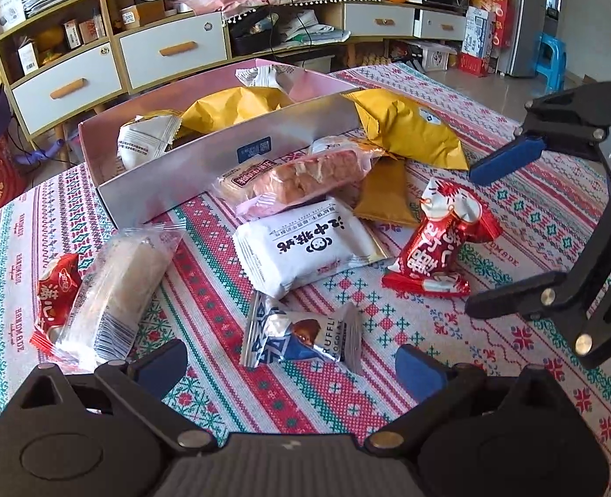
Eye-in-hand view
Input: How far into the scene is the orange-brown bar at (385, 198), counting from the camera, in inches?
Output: 8.3 inches.
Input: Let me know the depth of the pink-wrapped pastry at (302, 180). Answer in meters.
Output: 0.194 meters.
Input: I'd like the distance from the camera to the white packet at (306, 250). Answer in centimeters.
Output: 18.1 centimeters.
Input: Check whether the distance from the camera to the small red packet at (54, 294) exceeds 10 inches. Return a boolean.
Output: False
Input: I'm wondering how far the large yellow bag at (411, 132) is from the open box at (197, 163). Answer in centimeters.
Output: 16.9 centimeters.
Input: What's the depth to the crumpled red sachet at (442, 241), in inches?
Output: 6.3 inches.
